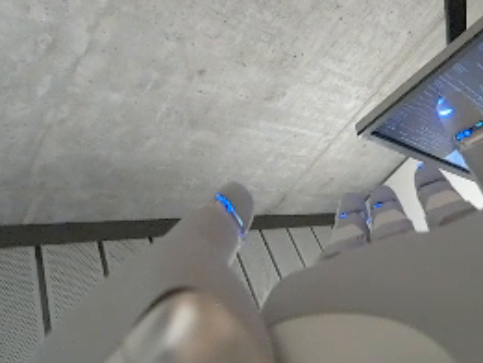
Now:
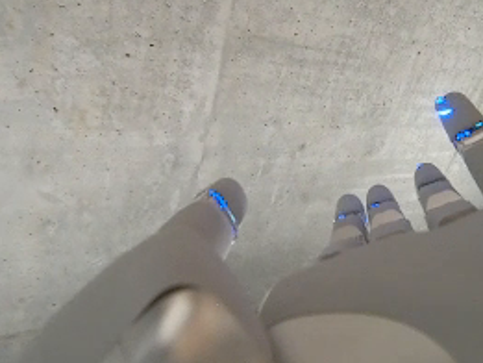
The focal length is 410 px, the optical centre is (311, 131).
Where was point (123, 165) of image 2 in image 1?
out of view
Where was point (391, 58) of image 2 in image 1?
[313, 14]
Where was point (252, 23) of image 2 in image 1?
out of view
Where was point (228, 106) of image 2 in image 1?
[129, 5]
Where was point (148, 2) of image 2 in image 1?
out of view
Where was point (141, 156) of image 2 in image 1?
[11, 26]
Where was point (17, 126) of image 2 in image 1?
out of view
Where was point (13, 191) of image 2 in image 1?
out of view
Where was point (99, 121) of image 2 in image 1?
out of view
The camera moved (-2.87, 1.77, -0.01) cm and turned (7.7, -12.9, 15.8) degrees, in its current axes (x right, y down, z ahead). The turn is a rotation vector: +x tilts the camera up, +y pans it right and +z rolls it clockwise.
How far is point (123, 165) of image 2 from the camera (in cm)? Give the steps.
Same point in image 1: out of view, so can't triangulate
Estimated depth: about 102.6 cm
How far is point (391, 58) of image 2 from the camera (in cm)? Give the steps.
Same point in image 1: (313, 14)
Lens distortion: small, but non-square pixels can throw off triangulation
Estimated depth: about 132.5 cm
